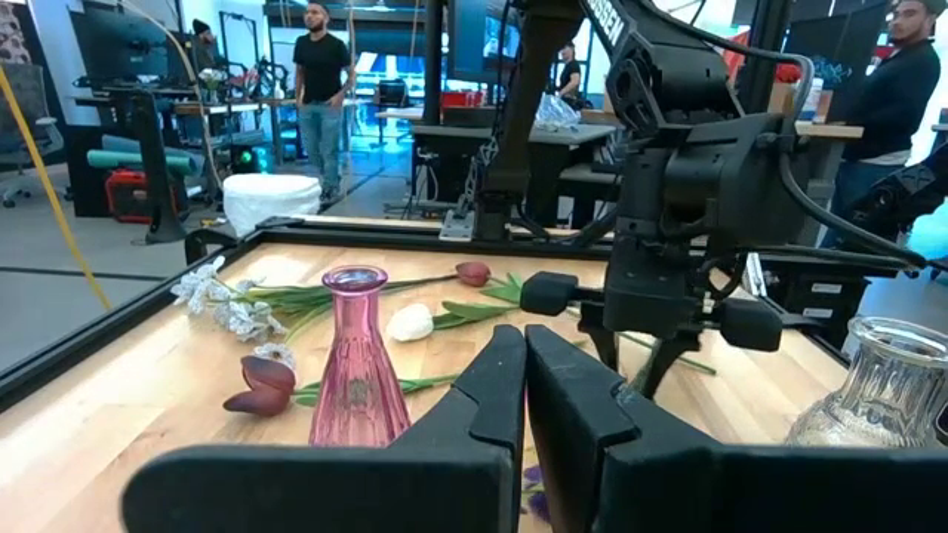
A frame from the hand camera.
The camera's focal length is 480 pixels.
left or right of the jaws: the red tulip at (268, 376)
=> left
left or right of the jaws: the small vase at (360, 416)
=> left
left or right of the jaws: the white tulip at (409, 326)
=> left
From the gripper's perspective, how far above or below its aim is the red tulip at (268, 376) in m?
=> down: 0.144
In the wrist image, what vertical offset does the small vase at (360, 416) have from the end effector's pointing axis in m?
=> down: 0.095
gripper pushed 0.76 metres where it points... still short of the white tulip at (409, 326)? Return a boolean.
=> False
